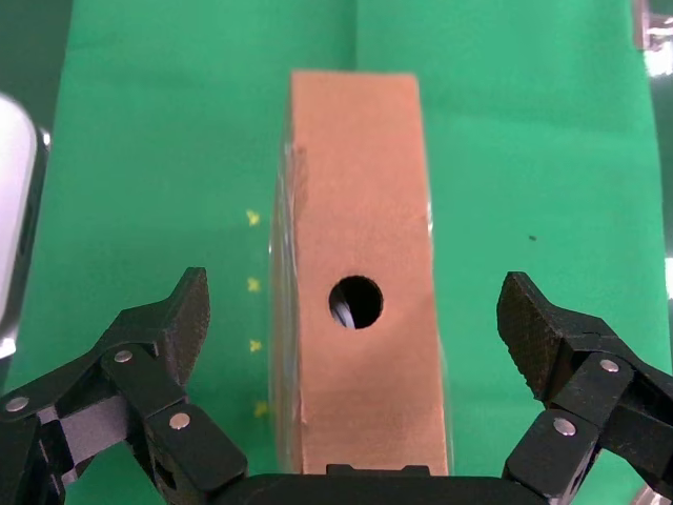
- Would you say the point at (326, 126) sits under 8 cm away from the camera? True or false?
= False.
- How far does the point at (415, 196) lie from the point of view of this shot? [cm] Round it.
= 17
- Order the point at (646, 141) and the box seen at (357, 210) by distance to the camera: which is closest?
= box seen at (357, 210)
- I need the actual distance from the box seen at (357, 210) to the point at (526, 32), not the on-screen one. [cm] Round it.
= 41
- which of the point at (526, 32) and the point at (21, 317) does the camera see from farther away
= point at (526, 32)
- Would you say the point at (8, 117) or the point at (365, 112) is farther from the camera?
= point at (8, 117)
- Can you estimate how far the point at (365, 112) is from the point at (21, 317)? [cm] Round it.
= 36
